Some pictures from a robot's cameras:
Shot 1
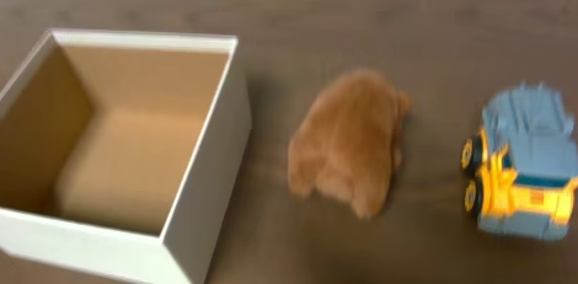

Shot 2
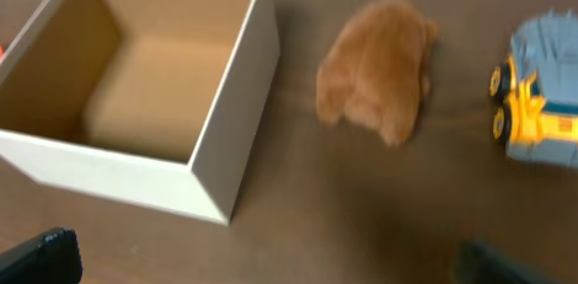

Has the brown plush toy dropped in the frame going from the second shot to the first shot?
yes
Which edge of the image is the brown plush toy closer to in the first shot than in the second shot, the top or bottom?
bottom
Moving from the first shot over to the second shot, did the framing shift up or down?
down
